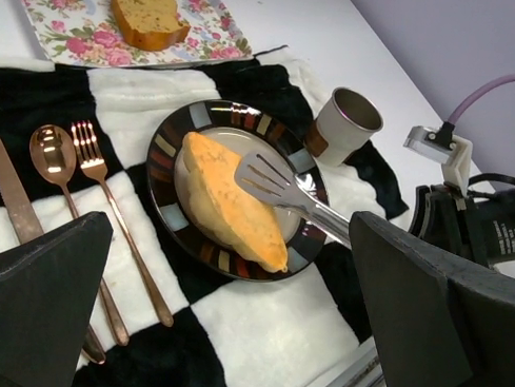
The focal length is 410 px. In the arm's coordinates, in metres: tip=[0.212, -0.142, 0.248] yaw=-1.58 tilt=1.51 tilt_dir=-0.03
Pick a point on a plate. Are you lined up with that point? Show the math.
Plate: pixel (237, 126)
Where the gripper would land, going straight down: (105, 351)
Error right in the image ~ 0.104 m
Error up in the image ~ 0.265 m
Image right, in the arm's axes = (cos(yaw), sin(yaw)) = (cos(-1.58), sin(-1.58)) = (-0.009, -1.000)
Image up, in the arm's axes = (-sin(yaw), cos(yaw)) = (1.000, -0.009)
Move = error right * image right + error up * image up = 0.104 * (-0.009, -1.000) + 0.265 * (1.000, -0.009) = (0.264, -0.106) m
Goal = tip + move = (0.212, -0.142) + (0.264, -0.106) = (0.476, -0.248) m
Length of the move = sqrt(0.264**2 + (-0.106)**2) = 0.284 m
Lined up (within 0.02 m)? 0.284 >= 0.02, so no
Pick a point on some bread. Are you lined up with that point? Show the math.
Bread: pixel (242, 221)
Where the gripper would land, going straight down: (105, 351)
Error right in the image ~ 0.098 m
Error up in the image ~ 0.119 m
Image right, in the arm's axes = (cos(yaw), sin(yaw)) = (cos(-1.58), sin(-1.58)) = (-0.009, -1.000)
Image up, in the arm's axes = (-sin(yaw), cos(yaw)) = (1.000, -0.009)
Move = error right * image right + error up * image up = 0.098 * (-0.009, -1.000) + 0.119 * (1.000, -0.009) = (0.118, -0.099) m
Goal = tip + move = (0.212, -0.142) + (0.118, -0.099) = (0.330, -0.241) m
Length of the move = sqrt(0.118**2 + (-0.099)**2) = 0.154 m
Lined up (within 0.02 m)? 0.154 >= 0.02, so no
